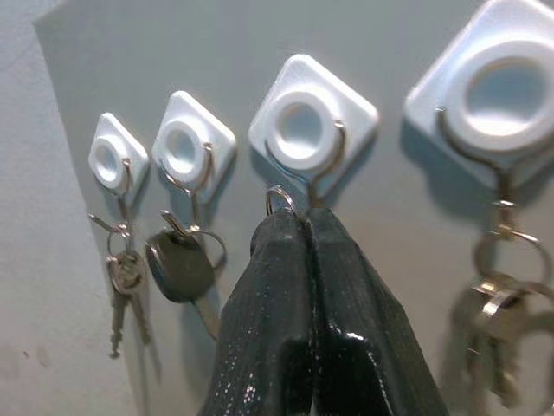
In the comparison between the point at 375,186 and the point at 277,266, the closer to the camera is the point at 277,266.
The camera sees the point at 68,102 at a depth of 216 mm.
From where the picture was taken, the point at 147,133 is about 178 mm away.
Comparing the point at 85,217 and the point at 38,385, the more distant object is the point at 38,385.
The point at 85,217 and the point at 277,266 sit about 222 mm from each other.
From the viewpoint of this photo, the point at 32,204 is 294 mm away.
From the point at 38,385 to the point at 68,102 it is 341 mm.
